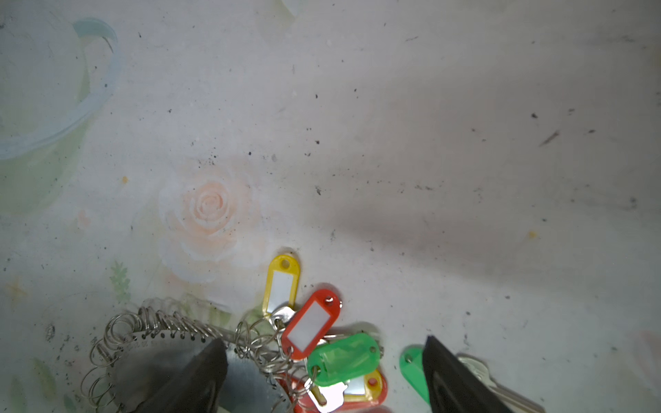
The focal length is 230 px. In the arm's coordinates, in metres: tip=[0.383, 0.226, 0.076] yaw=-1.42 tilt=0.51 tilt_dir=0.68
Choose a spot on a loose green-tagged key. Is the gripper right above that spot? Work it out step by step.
Loose green-tagged key: at (411, 370)
Going straight down, the gripper lands at: (347, 294)
Error right in the picture ≈ 0.042 m
Error up in the picture ≈ -0.041 m
Picture right, in the arm's axes = (cos(yaw), sin(yaw)) = (cos(-1.42), sin(-1.42)) = (0.150, -0.989)
Picture up, in the arm's axes = (-sin(yaw), cos(yaw)) = (0.989, 0.150)
Move = error right × picture right + error up × picture up = 0.042 × (0.150, -0.989) + (-0.041) × (0.989, 0.150) = (-0.034, -0.048) m
Goal = tip + move = (0.383, 0.226) + (-0.034, -0.048) = (0.349, 0.178) m
Distance to move = √((-0.034)² + (-0.048)²) = 0.059 m
Lined up (within 0.02 m)? 0.059 ≥ 0.02, so no
